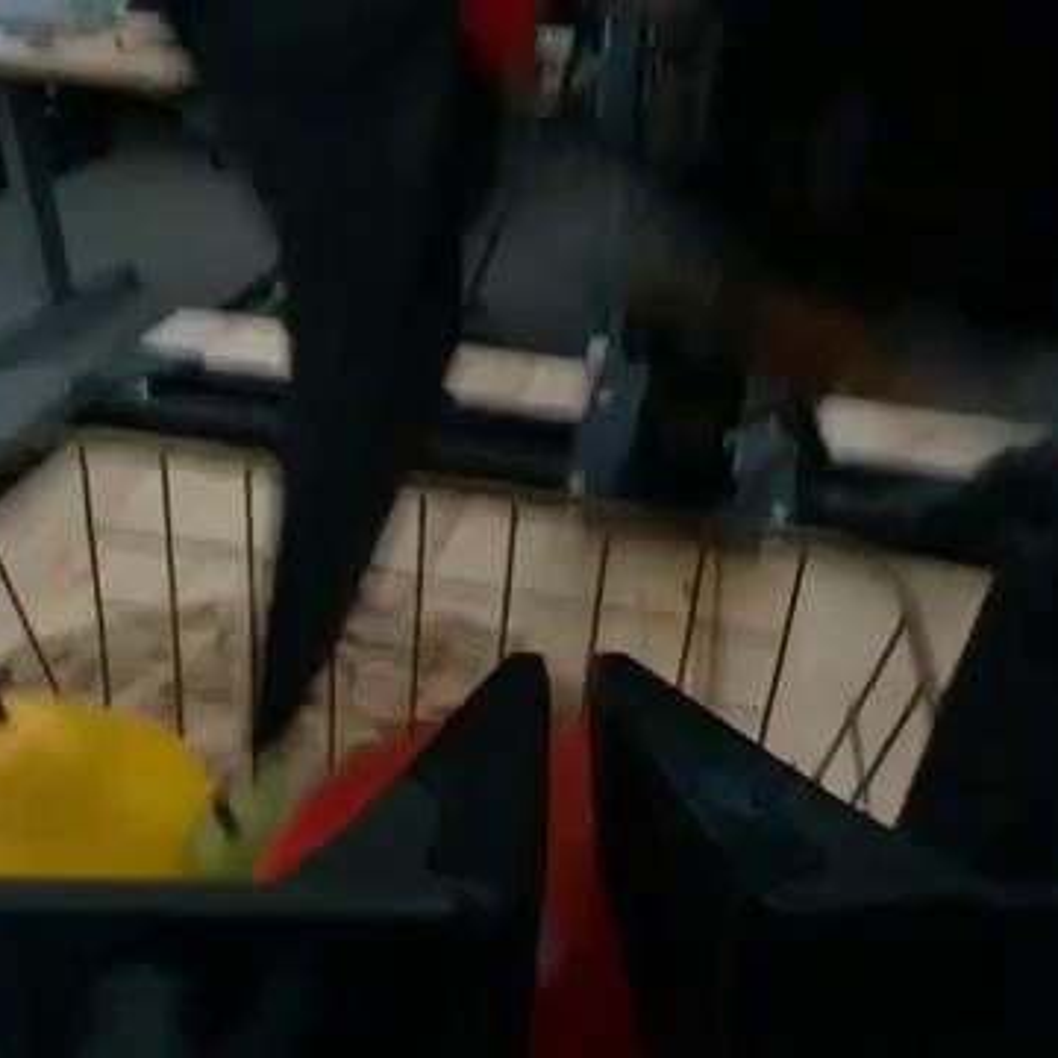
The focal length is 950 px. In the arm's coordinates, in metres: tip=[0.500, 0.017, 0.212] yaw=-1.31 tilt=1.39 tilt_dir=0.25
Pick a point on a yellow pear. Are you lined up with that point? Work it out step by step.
Yellow pear: pixel (77, 794)
Where the gripper would land if lowered vertically: below the picture
Gap right in the picture ≈ -0.117 m
Gap up in the picture ≈ 0.103 m
Picture right, in the arm's axes = (cos(yaw), sin(yaw)) = (cos(-1.31), sin(-1.31)) = (0.258, -0.966)
Picture up, in the arm's axes = (-sin(yaw), cos(yaw)) = (0.966, 0.258)
Move = gap right · picture right + gap up · picture up = -0.117 · (0.258, -0.966) + 0.103 · (0.966, 0.258) = (0.069, 0.140) m
Target = tip + move = (0.500, 0.017) + (0.069, 0.140) = (0.569, 0.157) m
Distance to move = √(0.069² + 0.140²) = 0.156 m
Lined up (within 0.02 m)? 0.156 ≥ 0.02, so no
